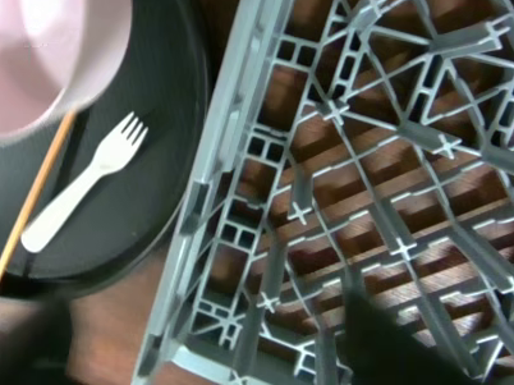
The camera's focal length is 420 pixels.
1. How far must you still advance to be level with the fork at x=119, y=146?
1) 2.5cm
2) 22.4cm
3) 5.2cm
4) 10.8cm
2
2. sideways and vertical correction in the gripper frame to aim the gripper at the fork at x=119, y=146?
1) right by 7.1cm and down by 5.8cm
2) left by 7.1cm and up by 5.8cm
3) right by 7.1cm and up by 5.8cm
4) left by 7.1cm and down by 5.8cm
4
